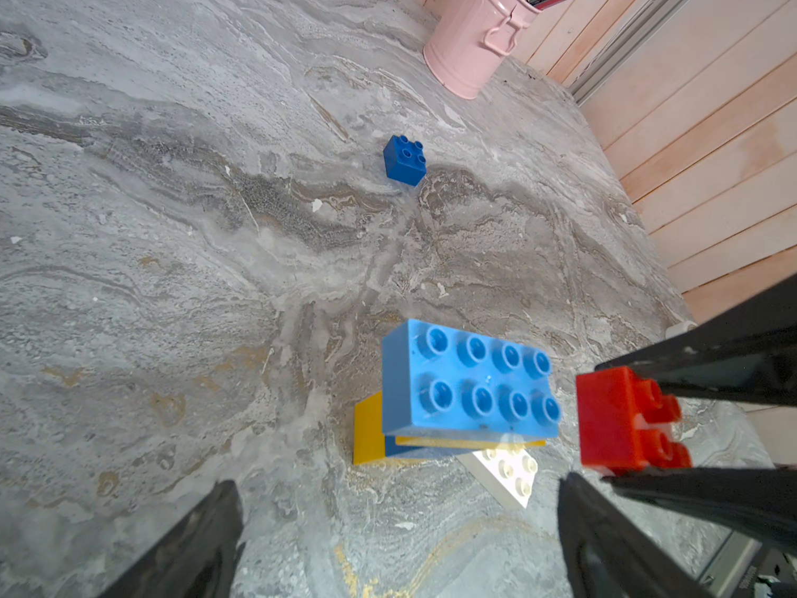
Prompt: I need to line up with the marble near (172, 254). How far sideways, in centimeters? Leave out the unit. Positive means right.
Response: -12.6

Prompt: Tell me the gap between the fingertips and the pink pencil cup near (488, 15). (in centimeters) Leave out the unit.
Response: 43.7

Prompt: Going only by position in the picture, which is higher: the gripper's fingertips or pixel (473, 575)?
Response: The gripper's fingertips

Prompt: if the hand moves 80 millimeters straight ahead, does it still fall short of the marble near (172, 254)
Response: Yes

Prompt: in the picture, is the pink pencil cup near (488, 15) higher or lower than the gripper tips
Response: Higher

